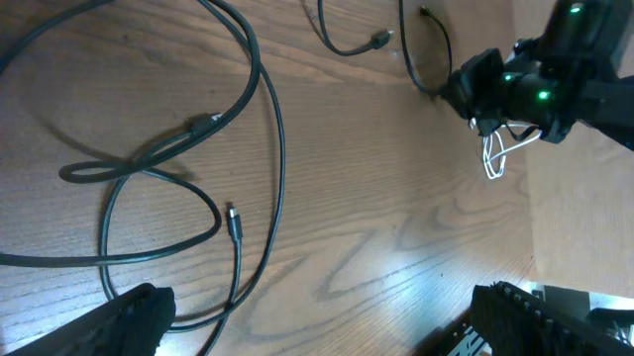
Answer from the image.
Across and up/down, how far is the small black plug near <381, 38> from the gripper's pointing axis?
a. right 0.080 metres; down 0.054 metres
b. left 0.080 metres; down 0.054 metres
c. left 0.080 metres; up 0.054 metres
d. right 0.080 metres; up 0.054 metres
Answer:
d
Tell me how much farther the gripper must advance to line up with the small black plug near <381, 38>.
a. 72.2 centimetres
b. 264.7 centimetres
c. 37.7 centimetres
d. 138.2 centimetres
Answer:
c
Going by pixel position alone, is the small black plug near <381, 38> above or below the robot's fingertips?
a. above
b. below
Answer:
a
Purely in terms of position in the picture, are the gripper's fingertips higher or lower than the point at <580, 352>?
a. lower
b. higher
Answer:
b
